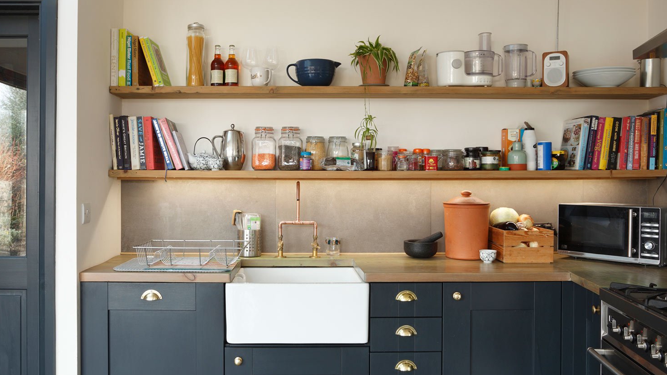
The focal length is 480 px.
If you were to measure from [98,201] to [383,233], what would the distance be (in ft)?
5.16

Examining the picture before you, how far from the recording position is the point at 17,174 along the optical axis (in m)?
2.29

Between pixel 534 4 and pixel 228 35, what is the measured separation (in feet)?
5.98

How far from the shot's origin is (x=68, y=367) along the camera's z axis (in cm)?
223

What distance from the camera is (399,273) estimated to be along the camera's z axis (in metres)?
2.24

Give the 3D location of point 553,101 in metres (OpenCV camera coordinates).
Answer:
(1.31, -0.52, 2.88)

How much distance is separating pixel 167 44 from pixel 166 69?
0.16 metres

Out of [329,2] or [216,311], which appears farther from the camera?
[329,2]

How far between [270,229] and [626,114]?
7.34ft

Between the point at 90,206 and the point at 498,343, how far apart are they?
2.08 meters

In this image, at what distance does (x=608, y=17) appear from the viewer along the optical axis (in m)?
2.88

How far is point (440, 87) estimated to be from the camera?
263 cm

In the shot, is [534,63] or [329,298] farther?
[534,63]

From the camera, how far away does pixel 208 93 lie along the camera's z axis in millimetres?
2666

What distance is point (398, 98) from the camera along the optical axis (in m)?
2.86

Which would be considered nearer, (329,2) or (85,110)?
(85,110)

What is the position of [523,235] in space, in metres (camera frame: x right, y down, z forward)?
(0.99, 0.25, 2.50)

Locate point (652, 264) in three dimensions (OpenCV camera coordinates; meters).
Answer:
(1.54, 0.37, 2.33)

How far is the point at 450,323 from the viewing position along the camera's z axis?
87.7 inches

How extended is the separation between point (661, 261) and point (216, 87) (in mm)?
2386

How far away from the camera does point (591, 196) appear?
2884 mm
